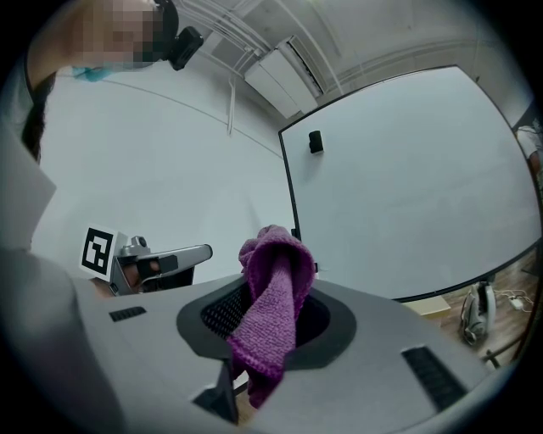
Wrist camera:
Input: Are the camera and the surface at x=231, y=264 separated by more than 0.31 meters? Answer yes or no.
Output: yes
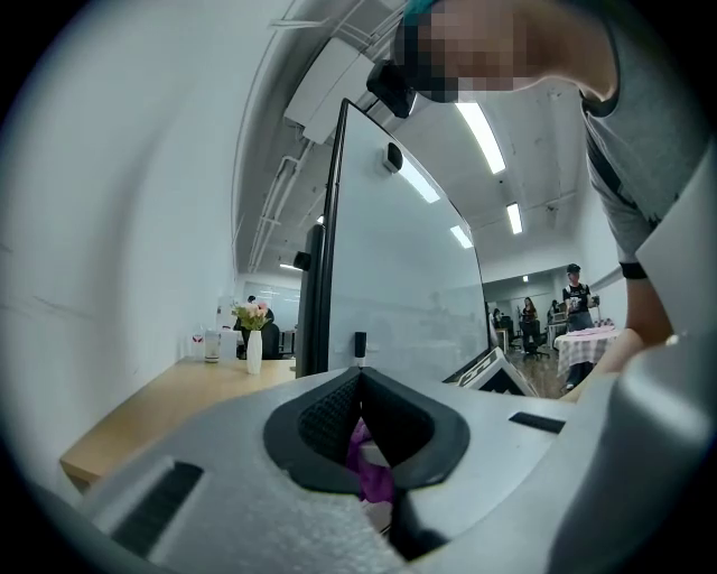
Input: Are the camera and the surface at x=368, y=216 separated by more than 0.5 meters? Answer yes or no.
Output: no
